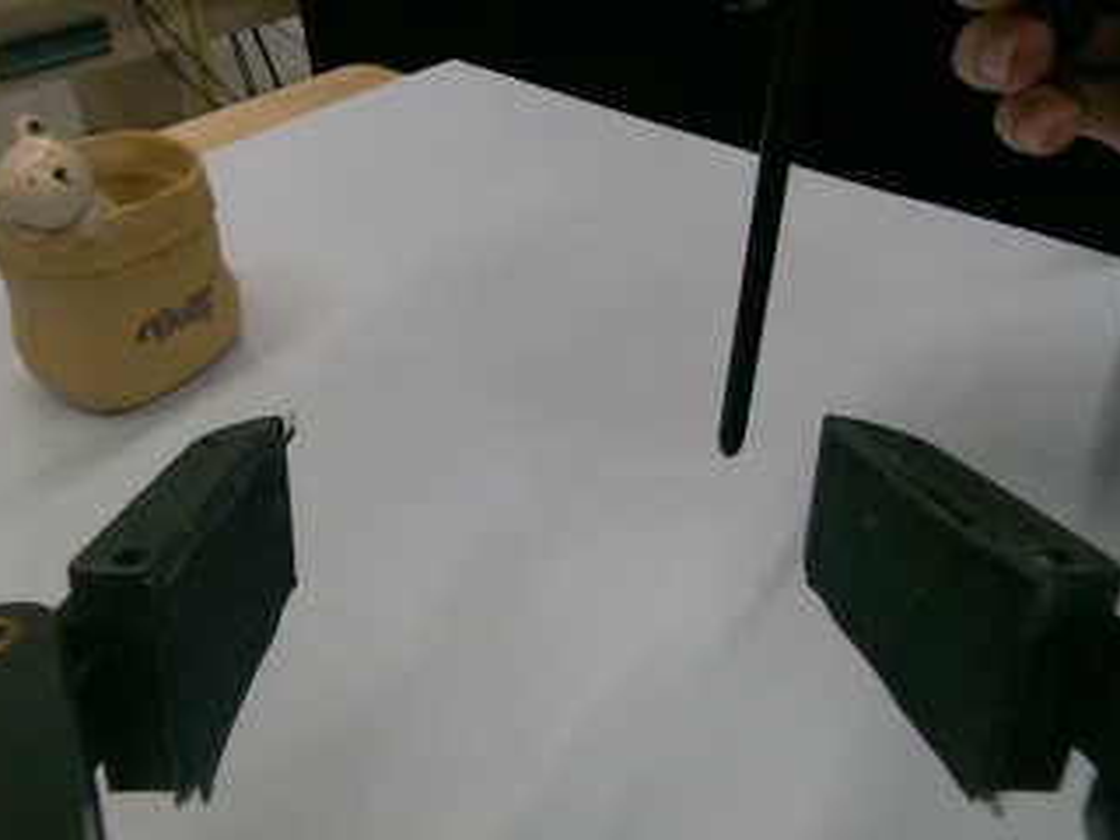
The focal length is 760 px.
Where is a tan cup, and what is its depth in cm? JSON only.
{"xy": [124, 288], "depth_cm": 26.1}
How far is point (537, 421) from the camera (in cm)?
29.1
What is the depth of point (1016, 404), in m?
0.298
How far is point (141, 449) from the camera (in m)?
0.277
